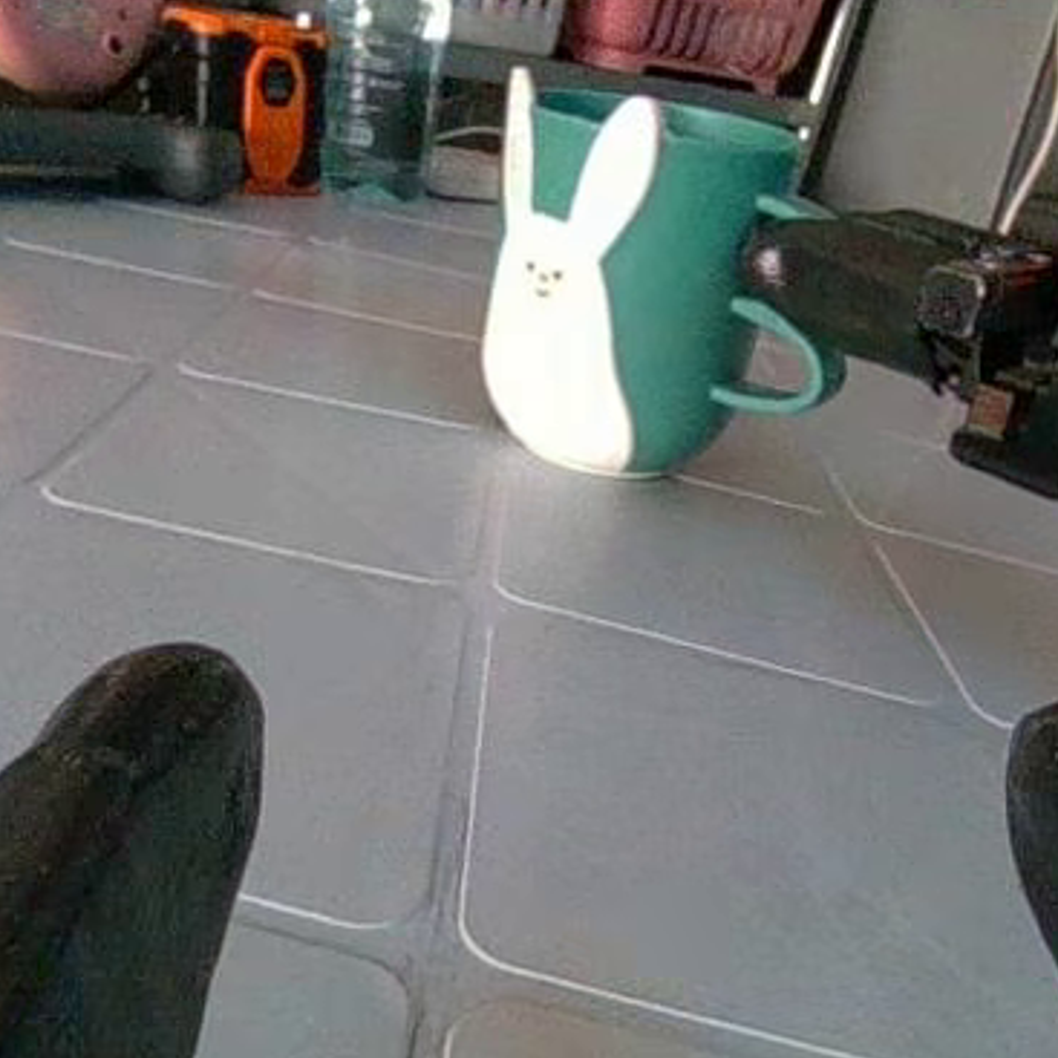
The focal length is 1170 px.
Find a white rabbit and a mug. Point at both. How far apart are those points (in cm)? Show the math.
White rabbit: pixel (549, 344), depth ≈ 31.6 cm
Mug: pixel (618, 338), depth ≈ 30.5 cm
Gap across the image ≈ 1.8 cm
Depth gap = 31.6 - 30.5 = 1.1 cm
Straight-line distance = √(gap across the image² + depth gap²) = √(1.8² + 1.1²) = 2.1 cm
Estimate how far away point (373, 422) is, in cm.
34.4
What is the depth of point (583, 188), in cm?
29.0
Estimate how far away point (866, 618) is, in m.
0.289
